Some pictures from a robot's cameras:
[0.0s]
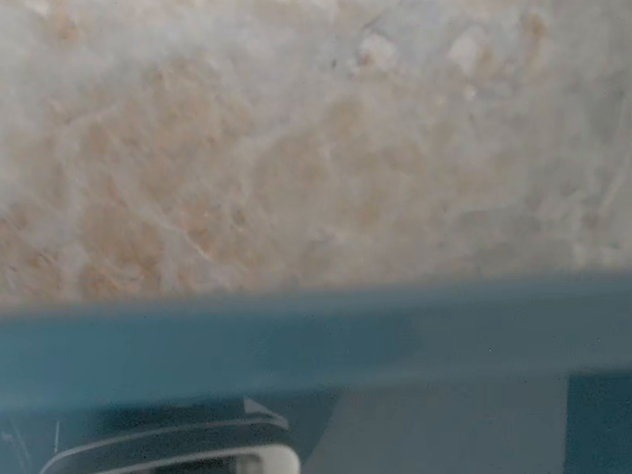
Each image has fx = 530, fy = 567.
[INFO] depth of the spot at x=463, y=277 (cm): 12
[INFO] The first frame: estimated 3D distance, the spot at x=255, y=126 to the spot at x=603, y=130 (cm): 7
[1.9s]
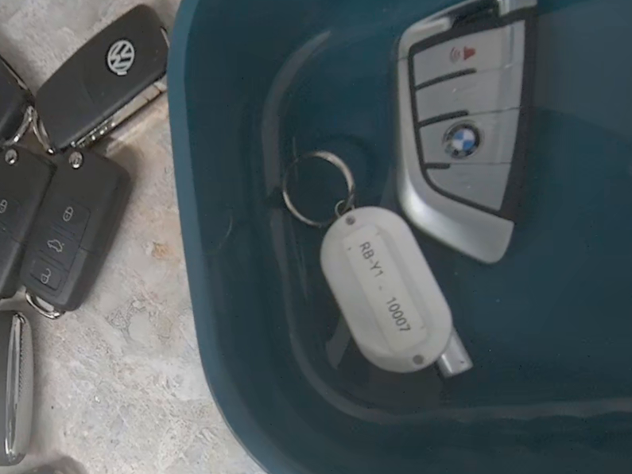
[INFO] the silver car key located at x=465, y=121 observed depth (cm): 20
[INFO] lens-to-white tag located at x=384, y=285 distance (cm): 19
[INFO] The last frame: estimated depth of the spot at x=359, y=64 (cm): 22
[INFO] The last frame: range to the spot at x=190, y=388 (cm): 22
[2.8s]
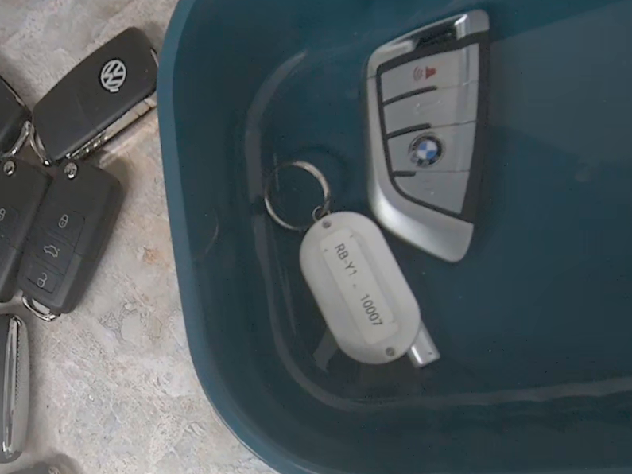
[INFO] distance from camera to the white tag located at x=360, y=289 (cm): 21
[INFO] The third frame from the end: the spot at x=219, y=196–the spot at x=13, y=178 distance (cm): 4
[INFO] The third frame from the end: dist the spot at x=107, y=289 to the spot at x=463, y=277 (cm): 7
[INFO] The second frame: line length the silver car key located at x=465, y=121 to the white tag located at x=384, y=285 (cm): 5
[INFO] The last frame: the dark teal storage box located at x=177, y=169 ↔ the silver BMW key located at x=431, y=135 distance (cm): 9
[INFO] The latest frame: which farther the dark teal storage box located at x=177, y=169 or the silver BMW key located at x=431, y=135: silver BMW key
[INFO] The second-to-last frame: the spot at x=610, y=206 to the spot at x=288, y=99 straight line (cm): 11
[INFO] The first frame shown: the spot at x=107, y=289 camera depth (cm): 10
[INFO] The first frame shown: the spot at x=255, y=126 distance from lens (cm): 10
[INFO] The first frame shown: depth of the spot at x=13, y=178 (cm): 9
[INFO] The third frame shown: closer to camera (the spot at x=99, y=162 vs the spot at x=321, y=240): spot at x=321, y=240
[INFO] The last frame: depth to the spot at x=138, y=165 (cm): 25
